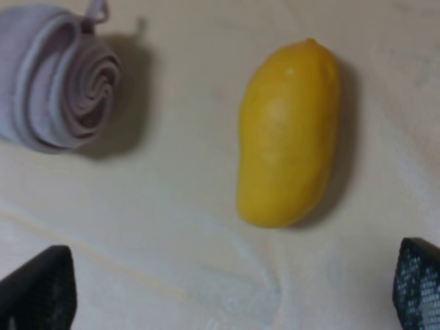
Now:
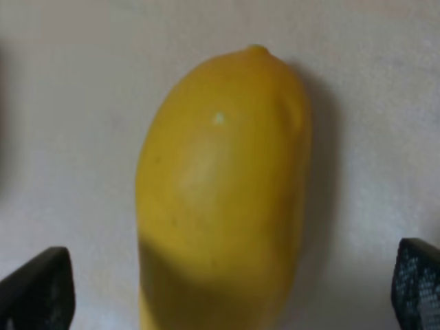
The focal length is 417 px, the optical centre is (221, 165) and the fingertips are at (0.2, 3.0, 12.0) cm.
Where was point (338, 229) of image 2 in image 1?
[357, 156]
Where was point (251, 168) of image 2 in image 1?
[305, 98]
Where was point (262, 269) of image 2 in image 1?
[310, 157]
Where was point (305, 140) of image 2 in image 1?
[336, 88]
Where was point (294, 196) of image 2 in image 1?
[329, 119]
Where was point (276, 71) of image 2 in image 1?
[320, 50]
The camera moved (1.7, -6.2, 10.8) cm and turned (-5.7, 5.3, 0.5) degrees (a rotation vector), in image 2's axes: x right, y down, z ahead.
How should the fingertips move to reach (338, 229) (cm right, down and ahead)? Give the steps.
Same point in image 1: (357, 156)
Lens distortion: small
Without the rotation = (357, 156) rotated by (5.7, -5.3, -0.5) degrees = (316, 114)
Parallax in y = 114 - 229 = -115 px
Pixels from centre = 114 - 165 = -51 px
Depth = (focal length * move down - pixels from centre * move ahead) / parallax = (417 * (-6.2) - (-51) * 10.8) / (-115) = (-2585.4 - (-550.8)) / (-115) = -2034.6 / (-115) = 17.7 cm
Right of the camera = (x - centre x) * depth / focal length = (338 - 221) * 17.7 / 417 = 5.0 cm
Down from the camera = (y - centre y) * depth / focal length = (229 - 165) * 17.7 / 417 = 2.7 cm
From the fingertips = (right, down, depth) - fingertips = (5.0, 2.7, 17.7) - (0.2, 3.0, 12.0) = (4.8, -0.3, 5.7) cm
Between the fingers? no
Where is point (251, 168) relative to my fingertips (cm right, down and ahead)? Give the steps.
Same point in image 1: (305, 98)
Lens distortion: small
Without the rotation = (305, 98) rotated by (5.7, -5.3, -0.5) degrees = (266, 55)
Parallax in y = 55 - 168 = -113 px
Pixels from centre = 55 - 165 = -110 px
Depth = (focal length * move down - pixels from centre * move ahead) / parallax = (417 * (-6.2) - (-110) * 10.8) / (-113) = (-2585.4 - (-1188)) / (-113) = -1397.4 / (-113) = 12.4 cm
Right of the camera = (x - centre x) * depth / focal length = (251 - 221) * 12.4 / 417 = 0.9 cm
Down from the camera = (y - centre y) * depth / focal length = (168 - 165) * 12.4 / 417 = 0.1 cm
From the fingertips = (right, down, depth) - fingertips = (0.9, 0.1, 12.4) - (0.2, 3.0, 12.0) = (0.7, -2.9, 0.4) cm
Between the fingers? no
